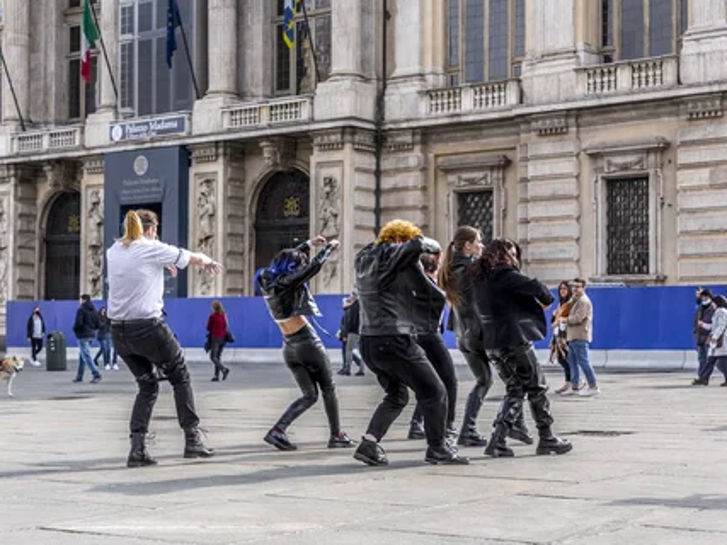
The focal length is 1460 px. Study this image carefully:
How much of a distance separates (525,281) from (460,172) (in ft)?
86.6

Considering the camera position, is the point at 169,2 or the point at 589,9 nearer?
the point at 589,9

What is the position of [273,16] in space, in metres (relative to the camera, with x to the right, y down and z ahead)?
(-2.61, -7.42, 42.39)

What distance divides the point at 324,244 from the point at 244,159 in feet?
97.4

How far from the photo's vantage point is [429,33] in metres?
38.6

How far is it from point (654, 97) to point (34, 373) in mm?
15599

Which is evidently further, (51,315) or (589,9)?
(51,315)

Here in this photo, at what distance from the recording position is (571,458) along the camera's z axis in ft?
37.5

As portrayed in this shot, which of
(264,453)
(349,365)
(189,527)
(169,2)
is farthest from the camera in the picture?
(169,2)

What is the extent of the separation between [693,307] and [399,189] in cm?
1067

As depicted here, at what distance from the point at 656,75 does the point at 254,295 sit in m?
12.8

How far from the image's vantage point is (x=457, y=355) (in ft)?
114

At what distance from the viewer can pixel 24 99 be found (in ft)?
155

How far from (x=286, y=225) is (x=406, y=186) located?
437 centimetres

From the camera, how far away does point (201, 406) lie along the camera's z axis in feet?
64.8

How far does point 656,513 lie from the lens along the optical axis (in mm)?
8220

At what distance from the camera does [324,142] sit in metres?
38.8

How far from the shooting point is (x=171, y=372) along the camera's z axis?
38.3 feet

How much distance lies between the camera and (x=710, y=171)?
3284 cm

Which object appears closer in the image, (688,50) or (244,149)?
(688,50)

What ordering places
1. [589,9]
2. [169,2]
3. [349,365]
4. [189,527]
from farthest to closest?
[169,2], [589,9], [349,365], [189,527]

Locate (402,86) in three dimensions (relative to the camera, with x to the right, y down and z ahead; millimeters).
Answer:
(1037, -4935, 38669)

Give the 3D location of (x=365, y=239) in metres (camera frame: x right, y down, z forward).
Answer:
(0.05, -0.88, 38.85)
